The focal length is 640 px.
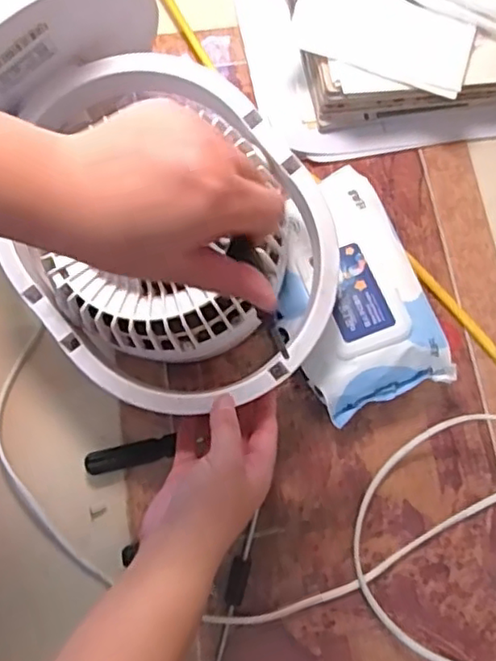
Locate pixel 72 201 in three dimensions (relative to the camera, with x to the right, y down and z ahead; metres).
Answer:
(-0.076, -0.056, 0.267)

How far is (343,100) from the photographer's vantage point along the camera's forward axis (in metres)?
0.553

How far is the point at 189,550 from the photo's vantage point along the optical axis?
0.377 metres

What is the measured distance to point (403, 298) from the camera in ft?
1.641

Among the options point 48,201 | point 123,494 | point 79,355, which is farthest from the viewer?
point 123,494

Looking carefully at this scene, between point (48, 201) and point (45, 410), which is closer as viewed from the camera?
point (48, 201)

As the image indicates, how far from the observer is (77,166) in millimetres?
272

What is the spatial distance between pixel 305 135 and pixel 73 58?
0.749 feet

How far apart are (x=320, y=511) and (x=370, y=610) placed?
7.9cm

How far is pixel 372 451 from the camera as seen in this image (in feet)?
1.738

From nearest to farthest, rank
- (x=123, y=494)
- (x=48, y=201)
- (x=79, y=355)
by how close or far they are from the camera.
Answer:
(x=48, y=201), (x=79, y=355), (x=123, y=494)

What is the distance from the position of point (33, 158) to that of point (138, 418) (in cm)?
29.0

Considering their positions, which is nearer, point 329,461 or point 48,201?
point 48,201

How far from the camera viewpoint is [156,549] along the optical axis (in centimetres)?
38.3

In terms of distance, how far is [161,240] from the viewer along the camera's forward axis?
27.6 cm

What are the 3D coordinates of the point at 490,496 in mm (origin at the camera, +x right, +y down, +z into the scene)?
(191, 130, 527)

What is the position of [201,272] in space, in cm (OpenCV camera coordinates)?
(-2.3, -2.9, 29.9)

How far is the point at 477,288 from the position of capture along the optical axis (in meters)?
0.567

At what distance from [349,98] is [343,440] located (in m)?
0.293

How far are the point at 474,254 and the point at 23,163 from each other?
427mm

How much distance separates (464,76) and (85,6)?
0.329 m

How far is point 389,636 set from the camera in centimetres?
50.3
